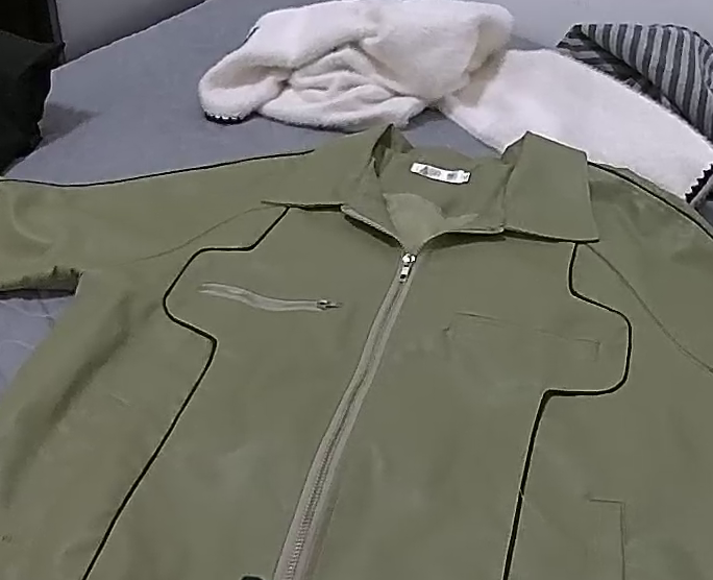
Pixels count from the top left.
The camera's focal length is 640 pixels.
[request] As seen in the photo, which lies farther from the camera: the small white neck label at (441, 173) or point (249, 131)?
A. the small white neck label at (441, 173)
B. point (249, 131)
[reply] B.
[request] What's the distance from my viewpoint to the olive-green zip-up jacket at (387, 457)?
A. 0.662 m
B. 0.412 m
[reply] B.
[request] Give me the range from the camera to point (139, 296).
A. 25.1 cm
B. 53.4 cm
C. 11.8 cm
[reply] B.
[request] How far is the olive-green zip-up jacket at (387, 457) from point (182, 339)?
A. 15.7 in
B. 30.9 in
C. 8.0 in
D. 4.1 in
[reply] C.
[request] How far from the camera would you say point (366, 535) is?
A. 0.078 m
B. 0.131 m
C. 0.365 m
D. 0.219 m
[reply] C.
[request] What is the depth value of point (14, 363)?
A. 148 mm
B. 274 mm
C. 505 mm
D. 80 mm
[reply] C.
